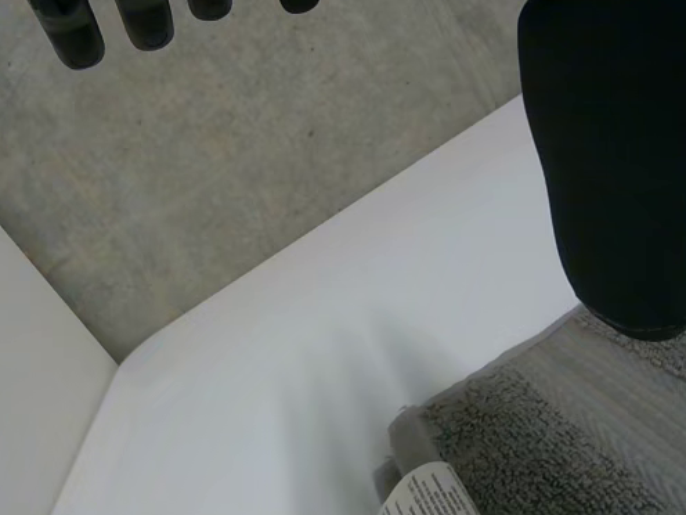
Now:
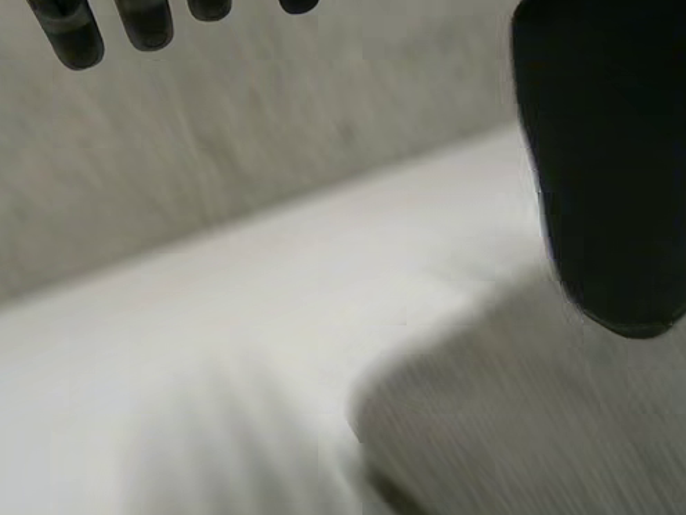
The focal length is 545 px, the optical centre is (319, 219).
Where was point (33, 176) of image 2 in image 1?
[316, 93]
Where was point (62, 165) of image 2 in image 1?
[338, 76]
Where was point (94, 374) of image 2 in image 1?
[456, 235]
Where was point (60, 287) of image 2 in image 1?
[359, 195]
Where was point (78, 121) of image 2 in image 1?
[342, 28]
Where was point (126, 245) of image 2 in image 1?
[410, 142]
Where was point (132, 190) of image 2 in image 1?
[404, 85]
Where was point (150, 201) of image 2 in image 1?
[423, 92]
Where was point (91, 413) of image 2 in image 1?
[482, 258]
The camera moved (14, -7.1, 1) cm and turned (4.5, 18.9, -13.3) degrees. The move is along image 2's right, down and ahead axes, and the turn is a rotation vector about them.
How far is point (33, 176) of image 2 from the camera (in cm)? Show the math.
Match in image 1: (316, 93)
Lens distortion: small
With the camera's turn undone = (316, 93) rotated by (-4.5, -18.9, 13.3) degrees = (158, 114)
Parallax in x = 158 − 33 = 125 px
Pixels from centre = 158 − 319 = -161 px
Depth = (focal length × move right − pixels from centre × move ahead) ÷ parallax = (545 × 14 − (-161) × 1) ÷ 125 = (7630 − (-161)) ÷ 125 = 7791 ÷ 125 = 62.3 cm
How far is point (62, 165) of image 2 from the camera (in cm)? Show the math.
Match in image 1: (338, 76)
Lens distortion: small
With the camera's turn undone = (338, 76) rotated by (-4.5, -18.9, 13.3) degrees = (185, 104)
Parallax in x = 185 − 62 = 123 px
Pixels from centre = 185 − 319 = -134 px
Depth = (focal length × move right − pixels from centre × move ahead) ÷ parallax = (545 × 14 − (-134) × 1) ÷ 123 = (7630 − (-134)) ÷ 123 = 7764 ÷ 123 = 63.1 cm
